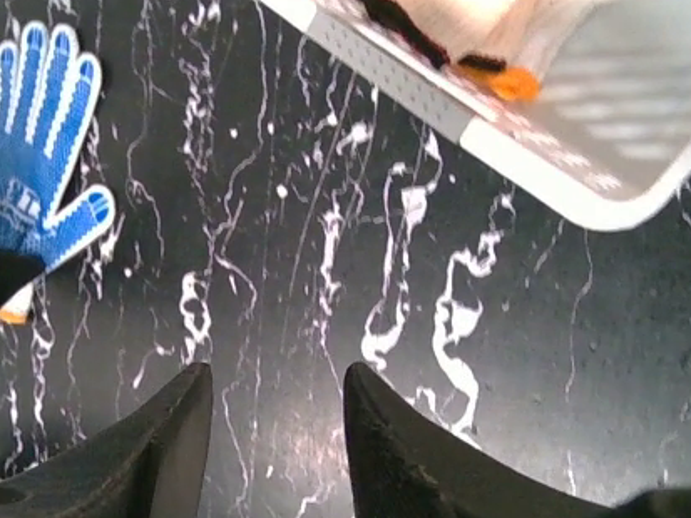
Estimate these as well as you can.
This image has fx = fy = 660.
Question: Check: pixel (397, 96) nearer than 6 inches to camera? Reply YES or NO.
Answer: NO

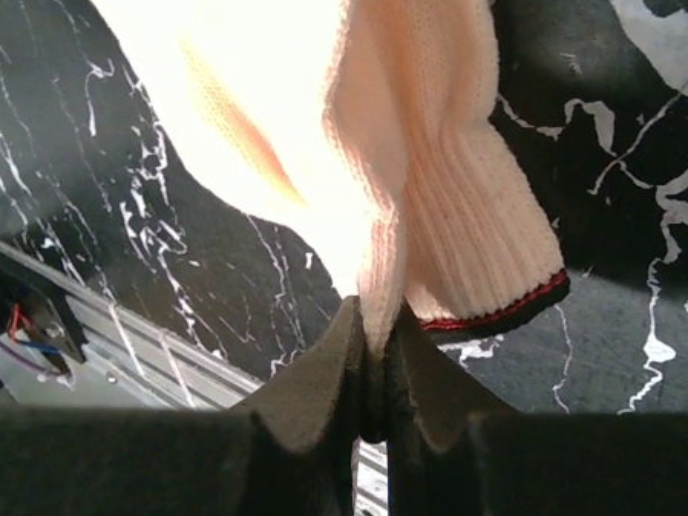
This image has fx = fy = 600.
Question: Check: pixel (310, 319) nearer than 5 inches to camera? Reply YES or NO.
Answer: NO

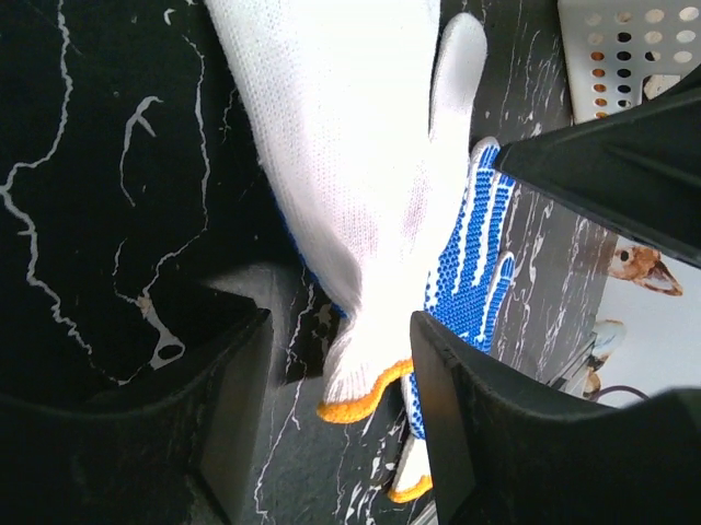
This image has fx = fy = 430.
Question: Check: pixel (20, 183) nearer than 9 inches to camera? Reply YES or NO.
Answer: YES

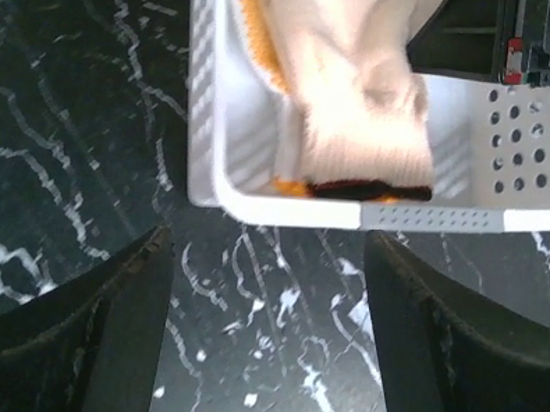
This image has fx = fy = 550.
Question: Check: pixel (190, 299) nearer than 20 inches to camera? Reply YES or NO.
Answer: YES

